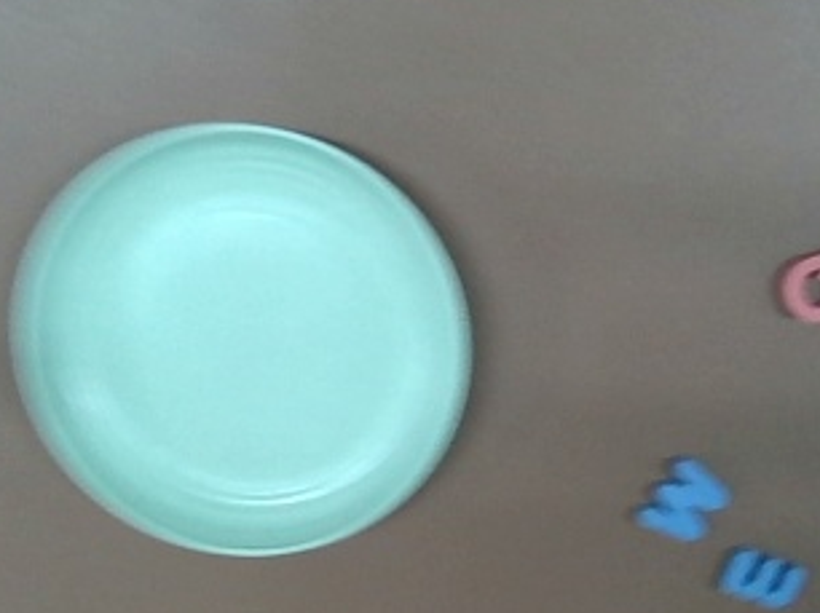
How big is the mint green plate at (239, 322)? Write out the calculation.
Actual size ~ 20.2 cm
Edges: (14, 339), (470, 339)
Size in pixels = 470 - 14 = 456 px
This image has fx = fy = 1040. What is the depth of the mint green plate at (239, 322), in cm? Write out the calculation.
Depth = focal length * actual size / size in pixels = 1040 * 20.2 / 456 = 46.1 cm
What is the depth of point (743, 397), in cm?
50.2
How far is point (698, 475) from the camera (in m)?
0.508
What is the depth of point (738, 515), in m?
0.520
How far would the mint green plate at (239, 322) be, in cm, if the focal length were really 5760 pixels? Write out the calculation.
Depth = focal length * actual size / size in pixels = 5760 * 20.2 / 456 = 255.2 cm
